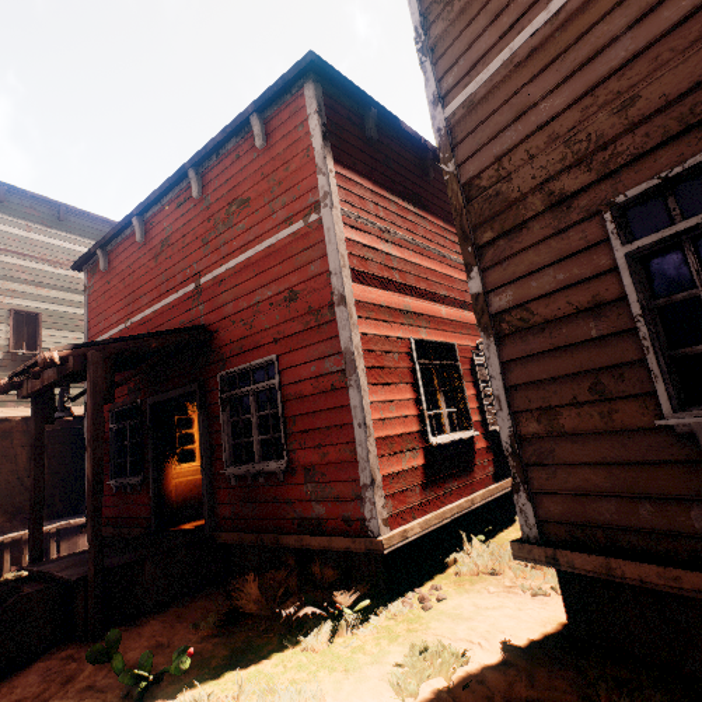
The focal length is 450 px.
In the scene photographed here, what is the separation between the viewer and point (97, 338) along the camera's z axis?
1023 cm

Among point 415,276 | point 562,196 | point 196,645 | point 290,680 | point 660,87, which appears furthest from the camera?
point 415,276

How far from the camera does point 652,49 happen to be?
2790 mm

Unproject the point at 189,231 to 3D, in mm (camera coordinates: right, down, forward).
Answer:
(-2912, -2169, 7921)

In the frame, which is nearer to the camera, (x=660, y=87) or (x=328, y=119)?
(x=660, y=87)

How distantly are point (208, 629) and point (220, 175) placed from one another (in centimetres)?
645

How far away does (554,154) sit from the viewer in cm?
339

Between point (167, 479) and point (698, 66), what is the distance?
871cm

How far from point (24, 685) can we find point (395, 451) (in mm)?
4454

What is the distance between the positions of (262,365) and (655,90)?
5.25 m

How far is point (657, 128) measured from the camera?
110 inches

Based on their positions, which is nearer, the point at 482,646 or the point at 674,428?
the point at 674,428

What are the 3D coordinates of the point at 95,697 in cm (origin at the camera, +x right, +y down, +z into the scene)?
(-216, 291, 395)

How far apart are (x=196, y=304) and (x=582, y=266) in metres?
6.14

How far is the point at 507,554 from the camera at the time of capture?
237 inches

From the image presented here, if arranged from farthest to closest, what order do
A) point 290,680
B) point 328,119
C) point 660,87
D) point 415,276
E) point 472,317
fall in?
1. point 472,317
2. point 415,276
3. point 328,119
4. point 290,680
5. point 660,87

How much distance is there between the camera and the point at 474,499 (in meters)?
6.61

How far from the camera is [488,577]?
17.4 feet

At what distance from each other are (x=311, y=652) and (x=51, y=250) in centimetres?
1535

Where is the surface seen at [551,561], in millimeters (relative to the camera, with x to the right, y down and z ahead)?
(1510, 1573, 3522)

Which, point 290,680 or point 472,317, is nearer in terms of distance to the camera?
point 290,680

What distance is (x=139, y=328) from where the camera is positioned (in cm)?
895

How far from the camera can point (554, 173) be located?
134 inches
